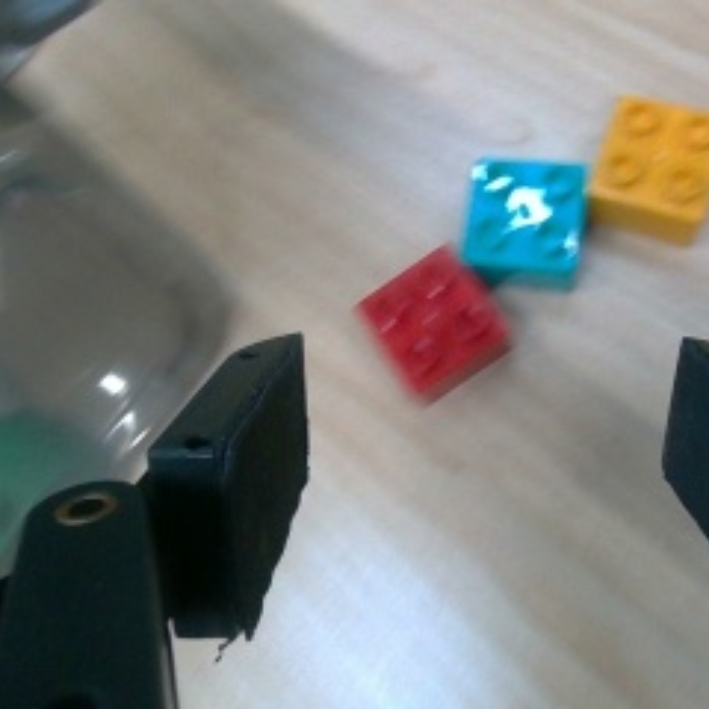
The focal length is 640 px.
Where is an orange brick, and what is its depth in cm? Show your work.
Position in the image: (666, 140)
Endpoints: (641, 230), (673, 107)
Span in pixels = √((673 - 641)² + (230 - 107)²) = 127 px
Actual span ≈ 3.4 cm
Distance from the camera = focal length × actual span / span in pixels = 640 × 3.4 / 127 = 17.1 cm
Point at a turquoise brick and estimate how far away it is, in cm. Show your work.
Position in the image: (527, 202)
Endpoints: (519, 281), (528, 163)
Span in pixels = √((528 - 519)² + (281 - 163)²) = 118 px
Actual span ≈ 3.4 cm
Distance from the camera = focal length × actual span / span in pixels = 640 × 3.4 / 118 = 18.4 cm
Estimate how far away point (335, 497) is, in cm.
18.8
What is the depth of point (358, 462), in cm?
18.9
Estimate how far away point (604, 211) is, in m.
0.181
